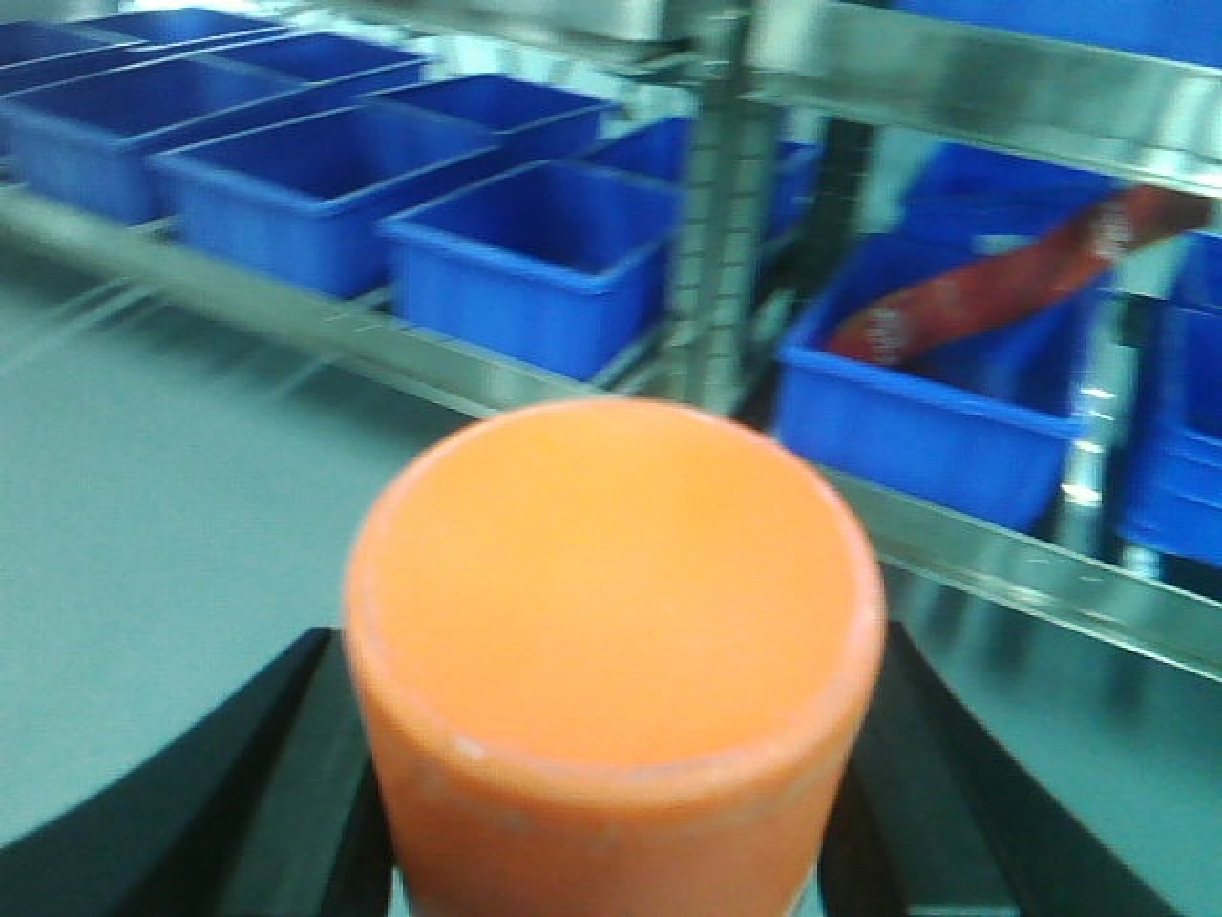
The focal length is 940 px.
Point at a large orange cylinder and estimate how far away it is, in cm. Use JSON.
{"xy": [611, 633], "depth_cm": 8.7}
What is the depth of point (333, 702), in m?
0.100
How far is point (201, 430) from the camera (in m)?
1.777
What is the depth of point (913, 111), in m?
0.926
